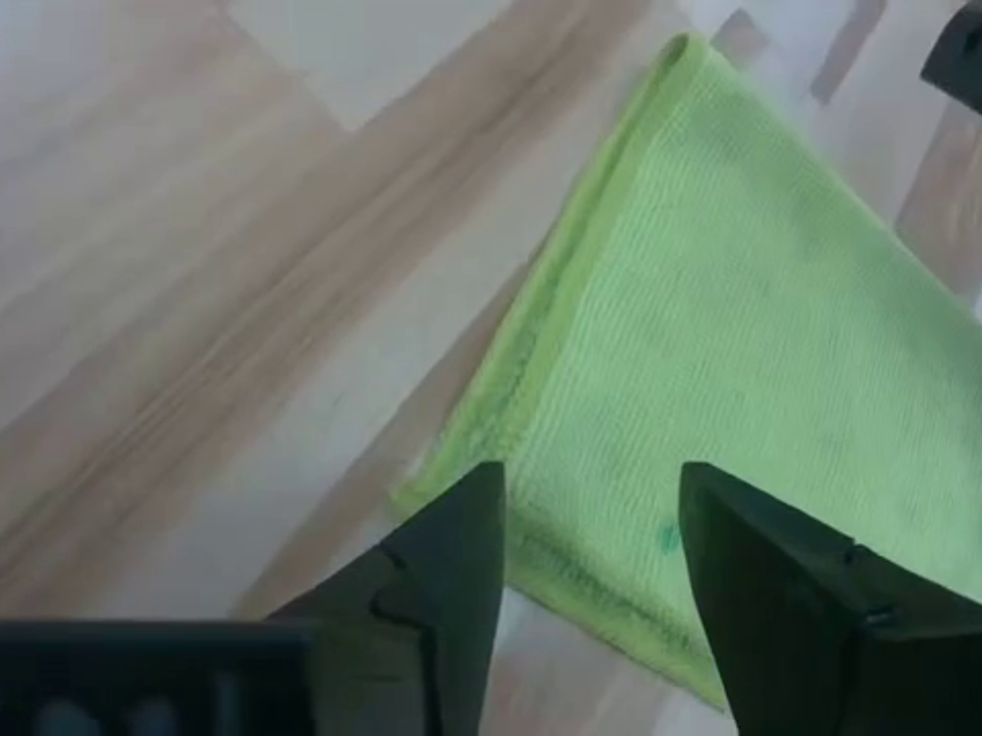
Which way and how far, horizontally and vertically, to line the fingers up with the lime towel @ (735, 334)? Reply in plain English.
Depth aside, aligning with the lime towel needs a move of 4.3 centimeters right and 0.4 centimeters up.
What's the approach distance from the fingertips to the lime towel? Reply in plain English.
Depth-wise, along the approach, the lime towel lies in front of the fingers by 6.9 centimeters.
